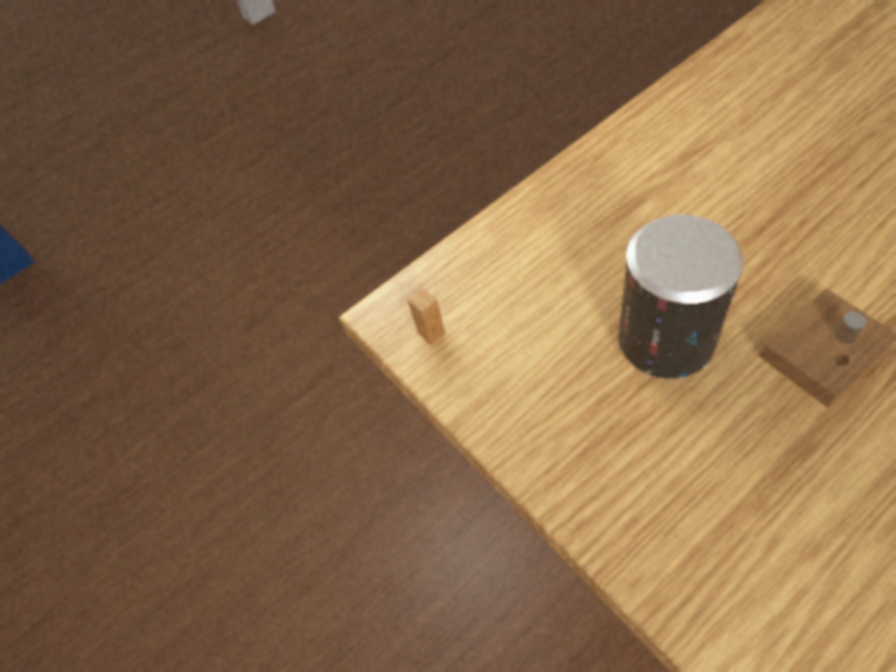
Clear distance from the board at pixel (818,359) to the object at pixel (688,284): 3.1 cm
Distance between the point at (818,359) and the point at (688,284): 13.6 cm
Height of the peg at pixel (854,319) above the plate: 2.1 cm
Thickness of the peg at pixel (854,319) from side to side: 1.4 cm
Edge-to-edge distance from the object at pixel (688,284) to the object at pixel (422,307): 13.9 cm
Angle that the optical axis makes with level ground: 56°
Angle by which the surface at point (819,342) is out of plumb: 90°
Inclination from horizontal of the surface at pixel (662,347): 90°
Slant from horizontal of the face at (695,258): 0°
